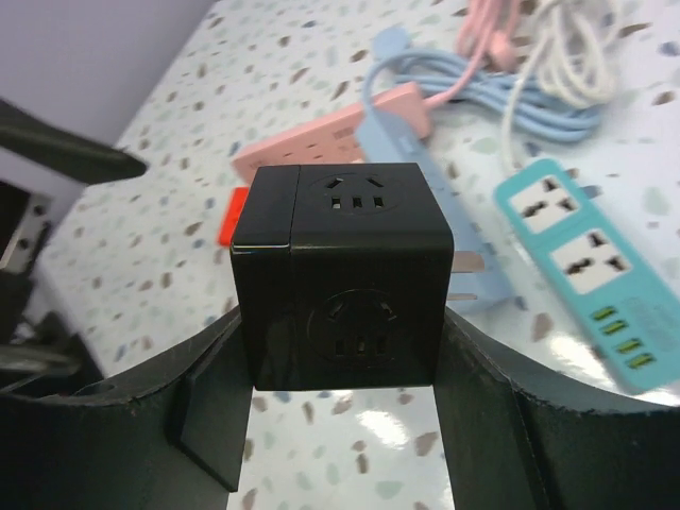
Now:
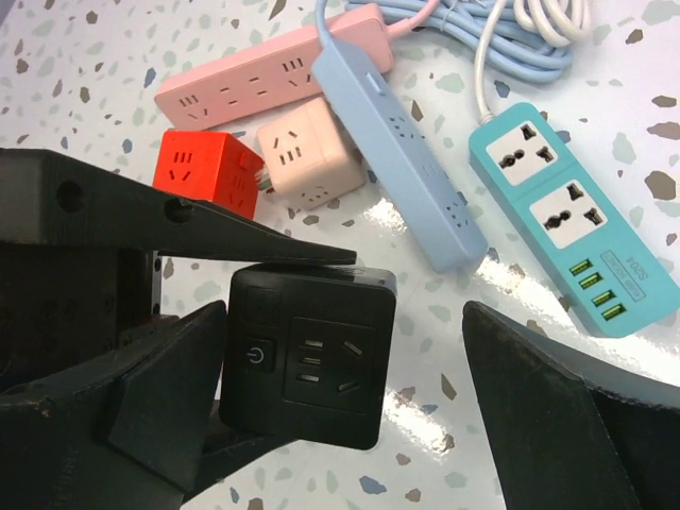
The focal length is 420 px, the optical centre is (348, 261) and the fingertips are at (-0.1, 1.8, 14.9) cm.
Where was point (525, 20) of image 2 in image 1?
[546, 89]
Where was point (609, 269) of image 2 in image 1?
[634, 316]
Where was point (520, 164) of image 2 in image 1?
[541, 214]
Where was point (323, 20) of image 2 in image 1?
[368, 96]
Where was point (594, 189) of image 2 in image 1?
[617, 238]
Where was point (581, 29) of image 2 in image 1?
[602, 93]
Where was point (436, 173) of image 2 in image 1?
[463, 225]
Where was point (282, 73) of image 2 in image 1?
[334, 140]
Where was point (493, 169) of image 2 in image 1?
[514, 219]
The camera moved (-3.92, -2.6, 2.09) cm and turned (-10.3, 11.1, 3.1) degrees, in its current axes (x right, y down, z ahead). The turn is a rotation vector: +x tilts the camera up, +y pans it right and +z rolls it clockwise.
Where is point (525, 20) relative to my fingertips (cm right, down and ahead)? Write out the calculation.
Same point in image 1: (546, 89)
Lens distortion: small
Corrected for the turn = (546, 89) rotated by (10.3, -11.1, -3.1) degrees = (456, 0)
Parallax in x = 456 - 525 = -69 px
Pixels from centre = 456 - 348 = 108 px
Depth = (focal length * move right - pixels from centre * move ahead) / parallax = (420 * (-3.92) - 108 * 2.09) / (-69) = (-1646.4 - 225.72) / (-69) = -1872.12 / (-69) = 27.1 cm
Right of the camera ≈ 11.7 cm
Down from the camera ≈ -15.7 cm
From the fingertips = (right, down, depth) - fingertips = (11.7, -15.7, 27.1) - (-0.1, 1.8, 14.9) = (11.8, -17.5, 12.2) cm
Between the fingers? no
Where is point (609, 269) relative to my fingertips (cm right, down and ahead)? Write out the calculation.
Same point in image 1: (634, 316)
Lens distortion: small
Corrected for the turn = (634, 316) rotated by (10.3, -11.1, -3.1) degrees = (527, 226)
Parallax in x = 527 - 609 = -82 px
Pixels from centre = 527 - 348 = 179 px
Depth = (focal length * move right - pixels from centre * move ahead) / parallax = (420 * (-3.92) - 179 * 2.09) / (-82) = (-1646.4 - 374.11) / (-82) = -2020.51 / (-82) = 24.6 cm
Right of the camera ≈ 15.5 cm
Down from the camera ≈ 0.5 cm
From the fingertips = (right, down, depth) - fingertips = (15.5, 0.5, 24.6) - (-0.1, 1.8, 14.9) = (15.6, -1.3, 9.7) cm
Between the fingers? no
